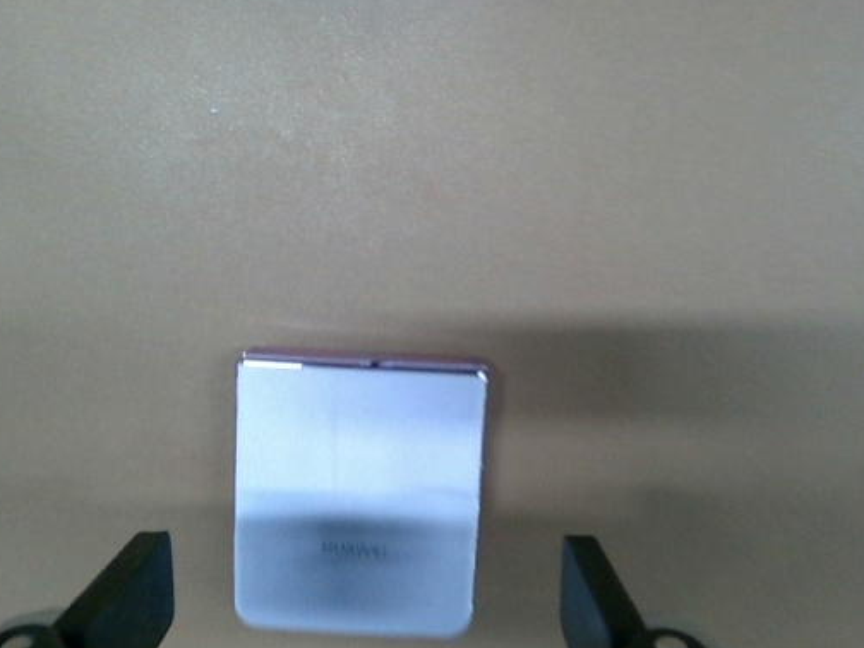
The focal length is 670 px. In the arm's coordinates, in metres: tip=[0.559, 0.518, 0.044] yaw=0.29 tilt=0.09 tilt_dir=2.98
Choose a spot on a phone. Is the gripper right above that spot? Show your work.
Phone: pixel (357, 462)
Spot straight below the gripper: (390, 501)
Offset right in the picture ≈ -0.010 m
Offset up in the picture ≈ 0.012 m
Picture right, in the arm's axes = (cos(yaw), sin(yaw)) = (cos(0.29), sin(0.29)) = (0.958, 0.286)
Picture up, in the arm's axes = (-sin(yaw), cos(yaw)) = (-0.286, 0.958)
Move = offset right * picture right + offset up * picture up = -0.010 * (0.958, 0.286) + 0.012 * (-0.286, 0.958) = (-0.013, 0.009) m
New position = tip + move = (0.559, 0.518) + (-0.013, 0.009) = (0.546, 0.527) m
Length of the move = sqrt((-0.013)^2 + 0.009^2) = 0.016 m
Lined up (within 0.02 m)? 0.016 < 0.02, so yes
